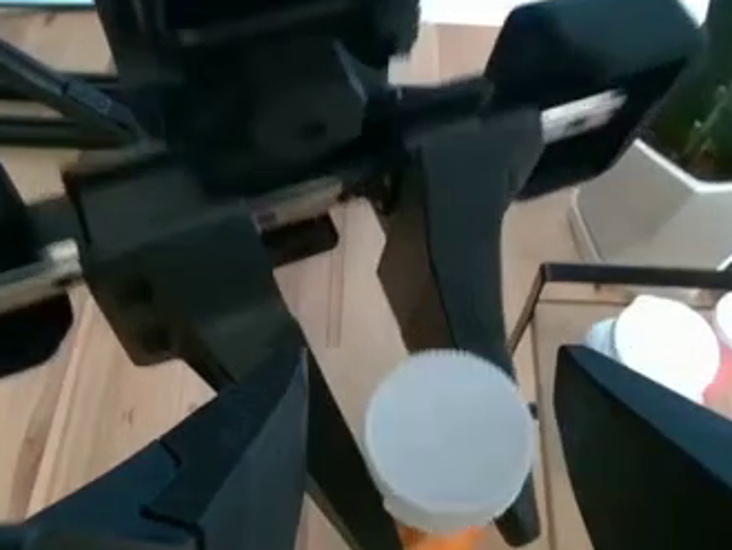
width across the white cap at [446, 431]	24 mm.
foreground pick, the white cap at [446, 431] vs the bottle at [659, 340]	The white cap.
